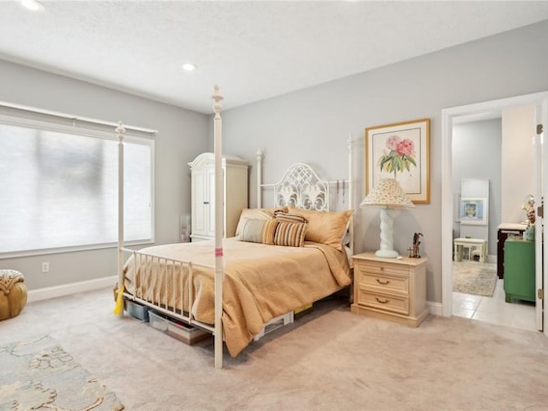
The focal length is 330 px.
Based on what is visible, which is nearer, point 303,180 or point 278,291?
point 278,291

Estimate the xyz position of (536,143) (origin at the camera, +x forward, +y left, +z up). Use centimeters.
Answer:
(302, -237, 56)

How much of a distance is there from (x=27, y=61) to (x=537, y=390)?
527 cm

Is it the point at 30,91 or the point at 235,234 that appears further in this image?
the point at 235,234

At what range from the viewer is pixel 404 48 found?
10.9 feet

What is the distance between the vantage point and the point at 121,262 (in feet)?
10.8

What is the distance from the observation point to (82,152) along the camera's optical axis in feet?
13.8

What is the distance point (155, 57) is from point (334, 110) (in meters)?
2.16

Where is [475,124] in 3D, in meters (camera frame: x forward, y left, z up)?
(6.52, -3.93, 1.58)

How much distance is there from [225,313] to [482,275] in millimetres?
4512

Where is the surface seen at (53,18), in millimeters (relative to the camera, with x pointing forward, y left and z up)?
(2716, 1857, 1571)

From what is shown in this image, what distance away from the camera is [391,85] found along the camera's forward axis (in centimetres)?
368

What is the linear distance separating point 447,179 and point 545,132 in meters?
0.83

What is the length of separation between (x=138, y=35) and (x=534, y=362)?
411 cm

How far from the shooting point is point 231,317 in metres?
2.29

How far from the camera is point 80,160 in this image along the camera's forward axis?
418 centimetres

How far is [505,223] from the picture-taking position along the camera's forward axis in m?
5.33

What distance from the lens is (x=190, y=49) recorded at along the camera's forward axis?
3276 mm

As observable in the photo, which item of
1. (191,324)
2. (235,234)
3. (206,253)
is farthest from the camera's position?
(235,234)

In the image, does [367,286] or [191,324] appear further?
[367,286]

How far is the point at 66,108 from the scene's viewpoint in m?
3.93

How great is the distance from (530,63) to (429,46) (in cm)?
85

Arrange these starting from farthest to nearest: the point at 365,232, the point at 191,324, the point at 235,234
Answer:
the point at 235,234, the point at 365,232, the point at 191,324
